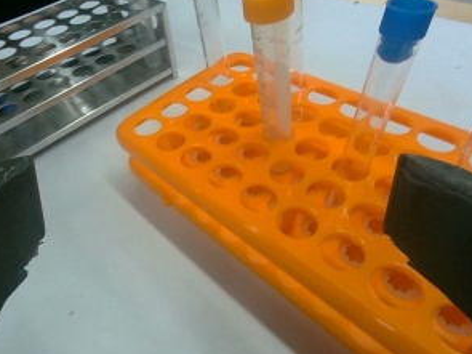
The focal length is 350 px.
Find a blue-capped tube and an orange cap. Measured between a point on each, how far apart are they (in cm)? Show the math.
Blue-capped tube: pixel (408, 12), depth ~ 11.8 cm
Orange cap: pixel (268, 0), depth ~ 13.5 cm
Difference across the image ~ 4.6 cm
Depth difference = 13.5 - 11.8 = 1.7 cm
Straight-line distance = sqrt(difference across the image**2 + depth difference**2) = sqrt(4.6**2 + 1.7**2) = 4.9 cm
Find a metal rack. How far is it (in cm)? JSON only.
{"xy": [4, 69], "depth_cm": 25.1}
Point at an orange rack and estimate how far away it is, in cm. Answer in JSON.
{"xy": [292, 215], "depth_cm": 16.4}
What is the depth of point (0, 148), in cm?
27.4
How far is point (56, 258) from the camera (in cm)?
21.9
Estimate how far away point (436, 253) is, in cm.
7.3
